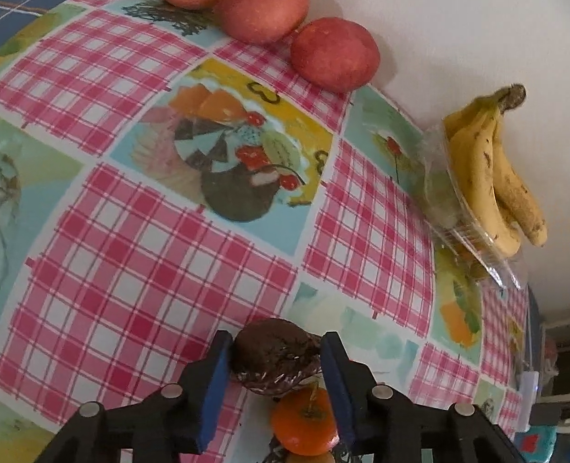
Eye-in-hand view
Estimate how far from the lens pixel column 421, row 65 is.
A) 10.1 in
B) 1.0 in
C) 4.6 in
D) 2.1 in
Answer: A)
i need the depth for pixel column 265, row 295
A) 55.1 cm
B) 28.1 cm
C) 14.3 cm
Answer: C)
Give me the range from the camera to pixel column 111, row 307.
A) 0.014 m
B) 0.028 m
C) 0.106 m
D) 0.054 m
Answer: C)
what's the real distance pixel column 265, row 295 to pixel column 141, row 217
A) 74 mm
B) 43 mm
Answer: A)
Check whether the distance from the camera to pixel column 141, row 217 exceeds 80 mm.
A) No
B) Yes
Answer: B)
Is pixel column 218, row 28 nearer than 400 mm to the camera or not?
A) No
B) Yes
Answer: B)
